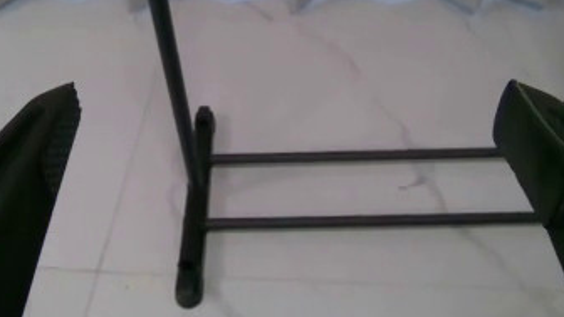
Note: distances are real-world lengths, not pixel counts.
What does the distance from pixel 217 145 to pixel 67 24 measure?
0.569 m

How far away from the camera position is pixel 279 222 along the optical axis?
919 mm

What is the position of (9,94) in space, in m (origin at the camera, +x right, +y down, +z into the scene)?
(-0.588, -0.137, 1.135)

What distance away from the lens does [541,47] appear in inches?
48.94

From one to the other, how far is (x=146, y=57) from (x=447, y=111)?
0.660 m

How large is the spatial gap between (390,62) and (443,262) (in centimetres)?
49.3

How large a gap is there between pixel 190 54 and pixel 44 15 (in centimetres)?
43.2

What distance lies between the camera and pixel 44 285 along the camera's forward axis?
0.846m

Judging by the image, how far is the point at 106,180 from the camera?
3.242ft

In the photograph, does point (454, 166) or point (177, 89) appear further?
point (454, 166)

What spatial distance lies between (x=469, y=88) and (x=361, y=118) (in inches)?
9.69

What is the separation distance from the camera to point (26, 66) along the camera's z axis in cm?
120.0

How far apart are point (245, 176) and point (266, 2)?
0.564 m

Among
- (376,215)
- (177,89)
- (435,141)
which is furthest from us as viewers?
(435,141)

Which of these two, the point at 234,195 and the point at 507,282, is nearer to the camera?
the point at 507,282

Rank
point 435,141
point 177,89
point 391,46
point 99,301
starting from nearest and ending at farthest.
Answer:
point 177,89, point 99,301, point 435,141, point 391,46

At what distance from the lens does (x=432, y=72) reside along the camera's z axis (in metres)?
1.188

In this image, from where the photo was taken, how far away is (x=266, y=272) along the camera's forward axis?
0.869m

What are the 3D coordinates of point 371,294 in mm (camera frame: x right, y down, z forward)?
(134, 202, 850)

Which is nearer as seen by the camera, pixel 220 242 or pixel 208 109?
pixel 220 242

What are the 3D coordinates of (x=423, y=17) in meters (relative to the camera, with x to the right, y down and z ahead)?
(0.343, -0.342, 1.324)

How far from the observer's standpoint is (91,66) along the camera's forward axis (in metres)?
1.199

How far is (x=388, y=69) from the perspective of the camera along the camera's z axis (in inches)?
47.10
